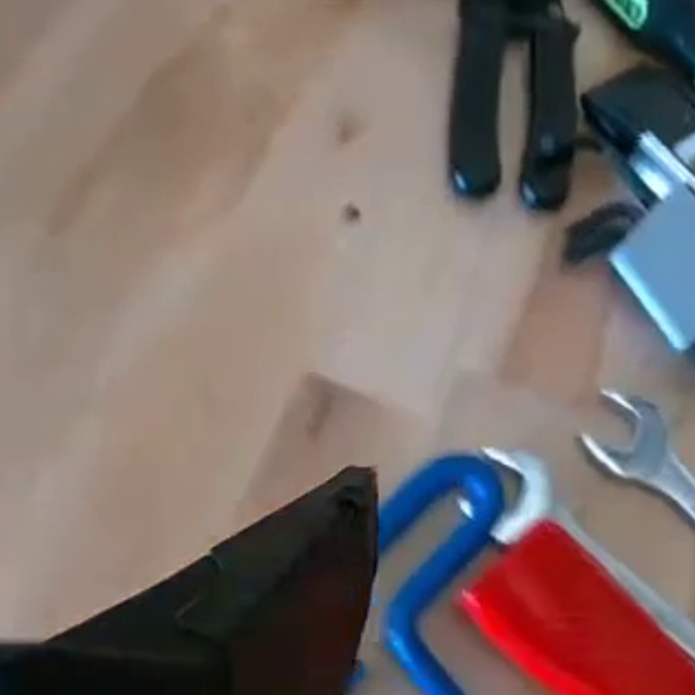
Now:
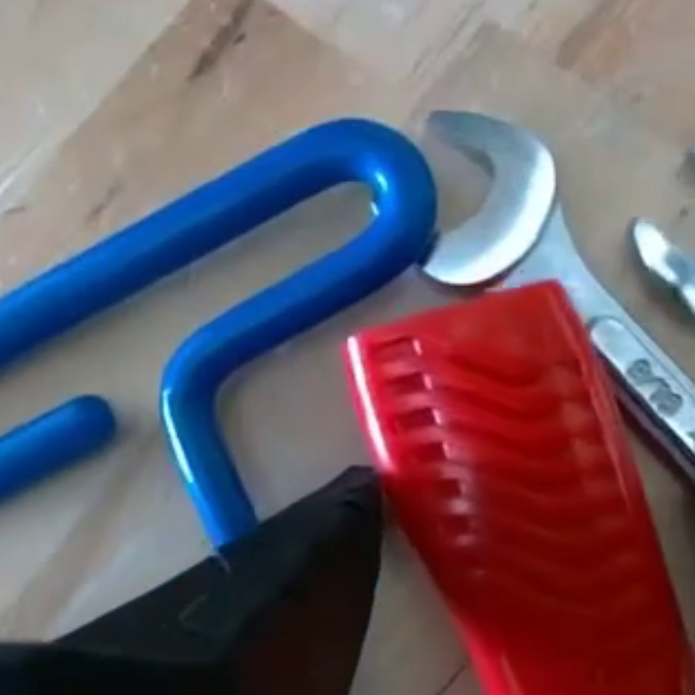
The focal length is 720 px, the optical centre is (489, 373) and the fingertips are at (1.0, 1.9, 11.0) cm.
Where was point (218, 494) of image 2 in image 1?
[432, 677]
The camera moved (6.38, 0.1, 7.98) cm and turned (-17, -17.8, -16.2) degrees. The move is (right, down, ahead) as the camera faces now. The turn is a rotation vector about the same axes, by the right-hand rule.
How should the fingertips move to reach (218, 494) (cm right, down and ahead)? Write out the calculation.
In image 1: (432, 677)
Lens distortion: small
With the camera's turn undone = (432, 677) rotated by (17, 17.8, 16.2) degrees = (604, 455)
Shift in x = 604 − 218 = 386 px
Pixels from centre = 604 − 489 = 115 px
Depth = (focal length × move right − pixels from centre × move ahead) / shift = (720 × 6.38 − 115 × 7.98) / 386 = (4593.6 − 917.7) / 386 = 3675.9 / 386 = 9.5 cm
Right of the camera = (x − centre x) × depth / focal length = (218 − 489) × 9.5 / 720 = -3.6 cm
Down from the camera = (y − centre y) × depth / focal length = (494 − 373) × 9.5 / 720 = 1.6 cm
From the fingertips = (right, down, depth) − fingertips = (-3.6, 1.6, 9.5) − (1.0, 1.9, 11.0) = (-4.6, -0.3, -1.5) cm
Is that point where the fingertips would close? maybe
